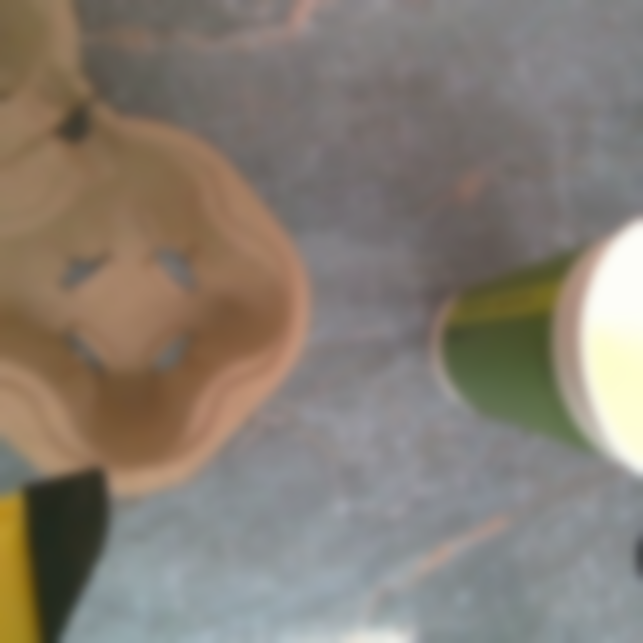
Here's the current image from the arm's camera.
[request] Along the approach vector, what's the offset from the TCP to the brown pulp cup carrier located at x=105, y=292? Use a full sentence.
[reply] Along where the gripper points, the separation between its tips and the brown pulp cup carrier located at x=105, y=292 is 12.3 centimetres.
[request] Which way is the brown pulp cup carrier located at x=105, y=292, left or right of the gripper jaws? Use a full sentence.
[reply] The lateral correction needed for the brown pulp cup carrier located at x=105, y=292 is to the left.
